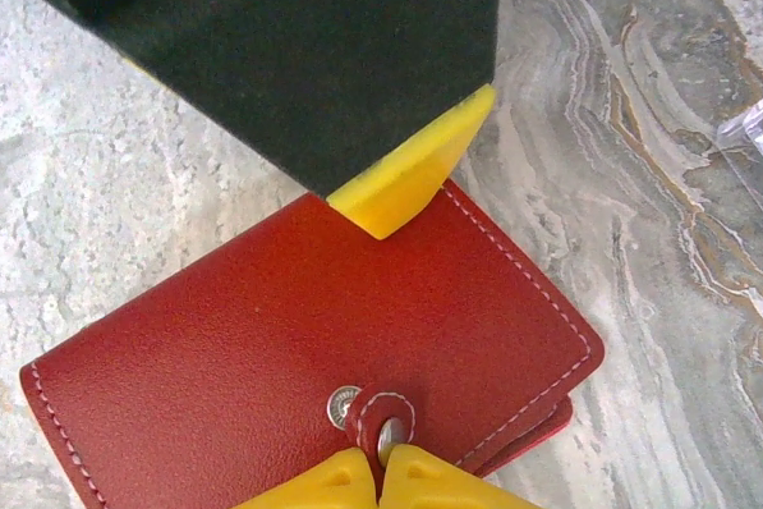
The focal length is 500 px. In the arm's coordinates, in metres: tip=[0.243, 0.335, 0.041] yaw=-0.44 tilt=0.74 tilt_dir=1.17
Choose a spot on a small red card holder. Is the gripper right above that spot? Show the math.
Small red card holder: pixel (179, 408)
Spot straight below the gripper: (380, 470)
Offset right in the image: about -0.042 m
Offset up in the image: about 0.014 m
Image right, in the arm's axes = (cos(yaw), sin(yaw)) = (cos(-0.44), sin(-0.44)) = (0.905, -0.426)
Image up, in the arm's axes = (-sin(yaw), cos(yaw)) = (0.426, 0.905)
Move = offset right * image right + offset up * image up = -0.042 * (0.905, -0.426) + 0.014 * (0.426, 0.905) = (-0.032, 0.031) m
New position = tip + move = (0.243, 0.335) + (-0.032, 0.031) = (0.211, 0.366) m
Length of the move = sqrt((-0.032)^2 + 0.031^2) = 0.045 m
Lined up (within 0.02 m)? 0.045 >= 0.02, so no
